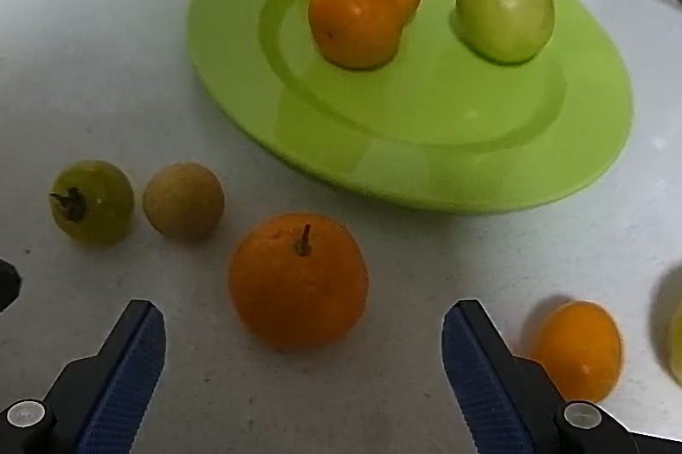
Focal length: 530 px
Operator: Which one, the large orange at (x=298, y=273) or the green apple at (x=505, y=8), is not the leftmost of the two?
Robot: The green apple.
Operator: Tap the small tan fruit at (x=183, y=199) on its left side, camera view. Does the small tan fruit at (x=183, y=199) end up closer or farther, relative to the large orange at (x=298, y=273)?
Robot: Closer.
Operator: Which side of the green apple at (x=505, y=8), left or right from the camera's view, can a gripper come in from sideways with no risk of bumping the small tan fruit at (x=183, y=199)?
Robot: Right.
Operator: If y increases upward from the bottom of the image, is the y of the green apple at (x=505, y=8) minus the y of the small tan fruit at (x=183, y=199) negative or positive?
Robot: Positive.
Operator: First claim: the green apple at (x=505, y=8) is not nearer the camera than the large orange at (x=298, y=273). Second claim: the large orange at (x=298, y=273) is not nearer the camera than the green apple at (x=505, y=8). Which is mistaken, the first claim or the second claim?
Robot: The second claim.
